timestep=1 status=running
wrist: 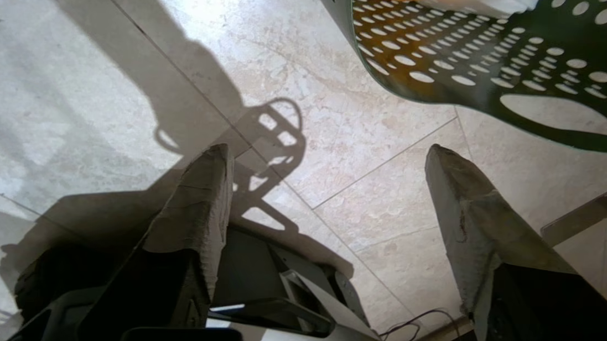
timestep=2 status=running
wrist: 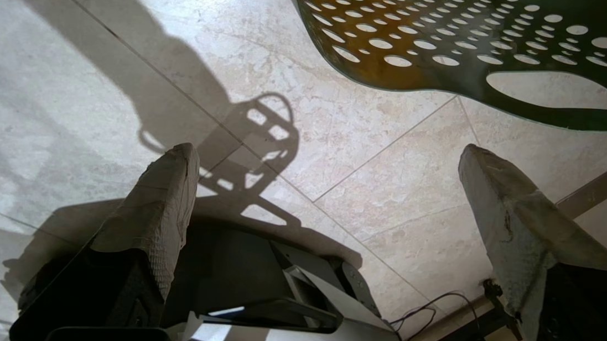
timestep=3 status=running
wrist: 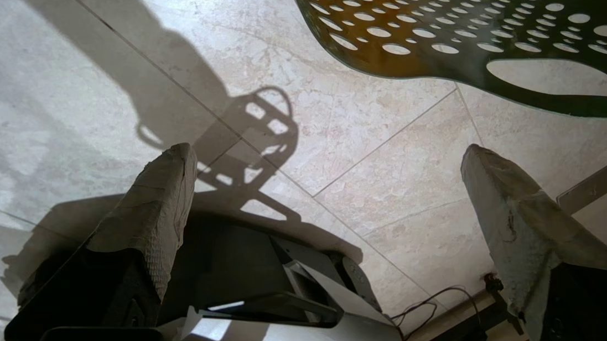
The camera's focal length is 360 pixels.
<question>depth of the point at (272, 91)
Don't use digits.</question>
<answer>fifty-seven centimetres</answer>
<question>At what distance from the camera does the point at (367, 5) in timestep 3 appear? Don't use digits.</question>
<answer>thirty-three centimetres</answer>
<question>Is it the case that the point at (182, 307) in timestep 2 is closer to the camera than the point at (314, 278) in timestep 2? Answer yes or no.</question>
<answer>yes</answer>
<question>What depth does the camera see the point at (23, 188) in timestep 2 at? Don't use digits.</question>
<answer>fifty-four centimetres</answer>
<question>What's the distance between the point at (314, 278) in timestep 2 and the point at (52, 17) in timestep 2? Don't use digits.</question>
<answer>sixty centimetres</answer>
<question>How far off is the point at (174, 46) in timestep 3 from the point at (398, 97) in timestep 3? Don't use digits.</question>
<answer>forty centimetres</answer>
